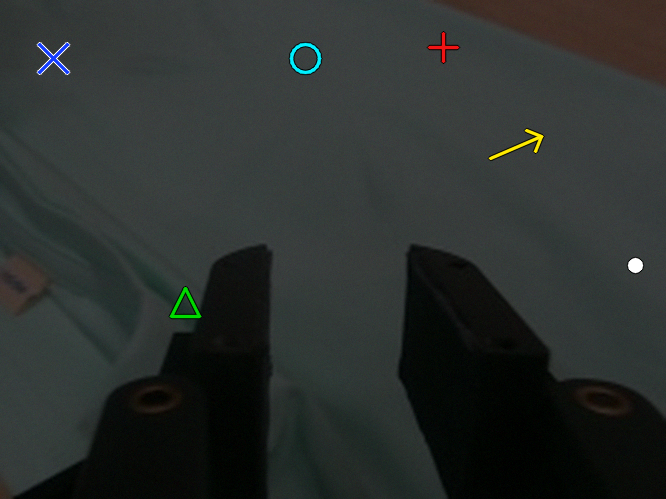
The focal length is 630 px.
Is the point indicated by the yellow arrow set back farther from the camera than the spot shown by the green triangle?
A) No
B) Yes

B) Yes

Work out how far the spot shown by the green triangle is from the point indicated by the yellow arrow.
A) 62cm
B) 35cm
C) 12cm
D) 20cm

C) 12cm

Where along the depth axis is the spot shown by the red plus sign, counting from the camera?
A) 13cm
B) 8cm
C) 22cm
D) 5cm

C) 22cm

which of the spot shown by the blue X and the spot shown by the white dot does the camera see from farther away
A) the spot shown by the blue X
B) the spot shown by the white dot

A) the spot shown by the blue X

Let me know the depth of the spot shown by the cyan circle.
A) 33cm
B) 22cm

B) 22cm

